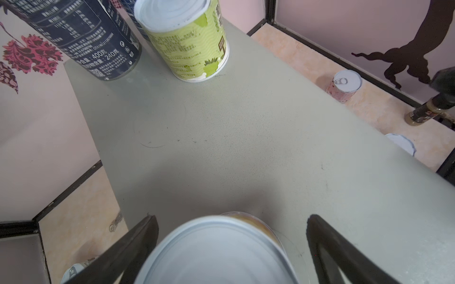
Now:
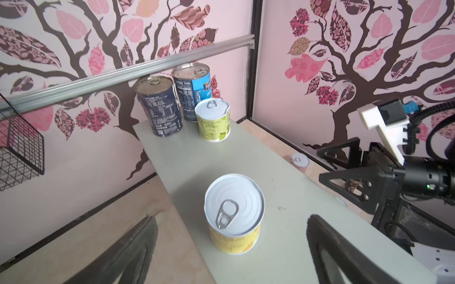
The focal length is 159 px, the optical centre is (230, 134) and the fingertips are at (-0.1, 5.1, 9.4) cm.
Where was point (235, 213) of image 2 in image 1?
out of view
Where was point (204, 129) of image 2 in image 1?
[169, 58]
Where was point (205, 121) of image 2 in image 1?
[160, 37]
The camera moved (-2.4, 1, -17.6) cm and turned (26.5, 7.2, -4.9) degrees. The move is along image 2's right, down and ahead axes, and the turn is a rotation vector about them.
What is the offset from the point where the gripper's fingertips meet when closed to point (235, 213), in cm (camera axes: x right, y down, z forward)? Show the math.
Same point in image 1: out of view, so can't triangulate
Depth ≈ 18.5 cm
Right of the camera ≈ 0.6 cm
Down from the camera ≈ 8.5 cm
Offset = (right, down, depth) − fingertips = (0.6, 8.5, 18.5) − (-0.1, 5.1, 9.4) = (0.7, 3.4, 9.1) cm
Between the fingers? no
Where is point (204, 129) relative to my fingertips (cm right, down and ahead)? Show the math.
Same point in image 1: (169, 58)
Lens distortion: small
Without the rotation = (169, 58) rotated by (-26.5, -7.2, 4.9) degrees = (156, 130)
Disparity in x = 156 − 204 = -48 px
Pixels from centre = 156 − 230 = -74 px
Depth = (focal length × move right − pixels from centre × move ahead) / disparity = (159 × (-2.4) − (-74) × (-17.6)) / (-48) = (-381.6 − 1302.4) / (-48) = -1684 / (-48) = 35.1 cm
Right of the camera ≈ -5.5 cm
Down from the camera ≈ -1.1 cm
Offset = (right, down, depth) − fingertips = (-5.5, -1.1, 35.1) − (-0.1, 5.1, 9.4) = (-5.4, -6.2, 25.7) cm
Between the fingers? no
